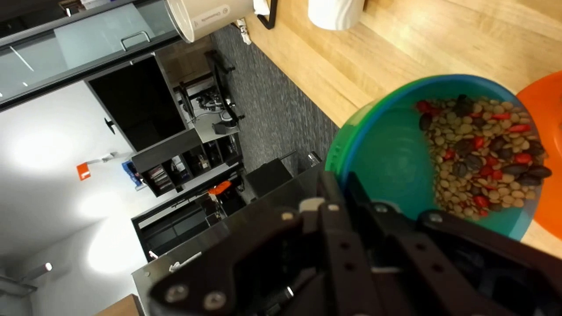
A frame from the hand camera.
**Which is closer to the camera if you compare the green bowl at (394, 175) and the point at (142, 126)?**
the green bowl at (394, 175)

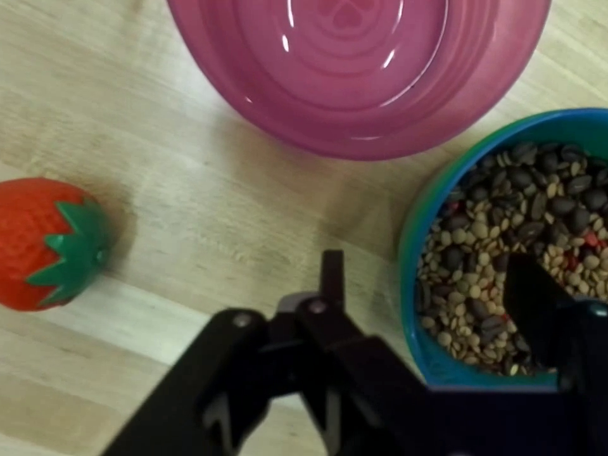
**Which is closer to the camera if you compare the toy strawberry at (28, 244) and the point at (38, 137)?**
the toy strawberry at (28, 244)

